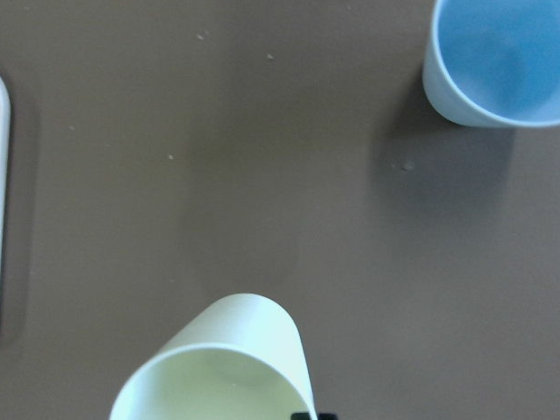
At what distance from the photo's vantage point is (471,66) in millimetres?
241

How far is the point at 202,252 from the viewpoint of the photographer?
0.277 metres

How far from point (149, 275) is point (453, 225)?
19.9 cm

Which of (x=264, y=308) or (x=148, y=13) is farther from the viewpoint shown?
(x=148, y=13)

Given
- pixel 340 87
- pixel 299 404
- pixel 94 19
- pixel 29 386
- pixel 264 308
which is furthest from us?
pixel 29 386

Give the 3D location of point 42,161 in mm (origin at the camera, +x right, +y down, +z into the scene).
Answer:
(-166, -34, 291)

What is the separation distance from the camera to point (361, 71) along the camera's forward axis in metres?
0.252

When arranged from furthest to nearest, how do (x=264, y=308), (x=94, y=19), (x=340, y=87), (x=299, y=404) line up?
(x=94, y=19), (x=340, y=87), (x=264, y=308), (x=299, y=404)

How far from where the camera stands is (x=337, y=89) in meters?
0.256

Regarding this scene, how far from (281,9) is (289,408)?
226 millimetres

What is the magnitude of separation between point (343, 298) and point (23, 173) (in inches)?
9.36

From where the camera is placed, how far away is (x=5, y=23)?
288 millimetres

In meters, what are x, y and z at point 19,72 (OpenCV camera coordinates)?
(-0.182, -0.096, 0.289)

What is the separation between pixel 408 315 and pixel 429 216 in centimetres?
6.3

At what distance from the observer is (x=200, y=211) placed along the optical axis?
276 mm

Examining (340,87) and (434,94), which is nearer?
(434,94)

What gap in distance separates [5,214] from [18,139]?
2.16 inches

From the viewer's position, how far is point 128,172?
0.282 m

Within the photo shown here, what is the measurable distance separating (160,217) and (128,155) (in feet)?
0.153

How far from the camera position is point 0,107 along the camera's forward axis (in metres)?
0.290

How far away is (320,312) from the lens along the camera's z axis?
10.53 inches

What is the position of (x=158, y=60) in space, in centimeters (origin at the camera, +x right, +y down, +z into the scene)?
(-7.9, -9.8, 27.3)

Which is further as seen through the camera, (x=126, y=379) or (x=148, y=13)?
(x=126, y=379)
